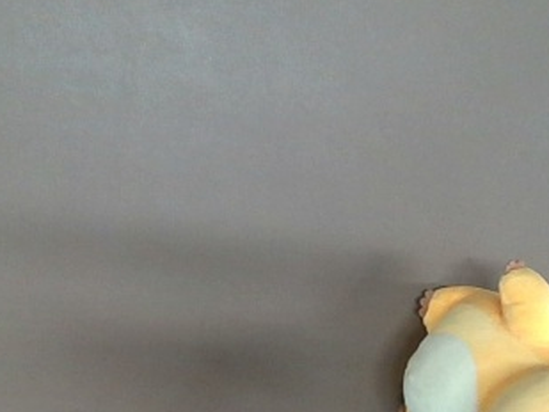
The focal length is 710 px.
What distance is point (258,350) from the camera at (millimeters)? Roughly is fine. 589
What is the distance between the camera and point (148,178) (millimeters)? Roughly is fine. 555
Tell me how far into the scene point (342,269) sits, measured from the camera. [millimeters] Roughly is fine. 585
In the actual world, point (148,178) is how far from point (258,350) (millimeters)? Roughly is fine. 171
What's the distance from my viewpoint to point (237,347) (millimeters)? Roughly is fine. 587
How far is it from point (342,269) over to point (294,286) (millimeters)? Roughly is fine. 42
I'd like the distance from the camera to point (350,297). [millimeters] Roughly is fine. 590
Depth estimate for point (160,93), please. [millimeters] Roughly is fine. 547
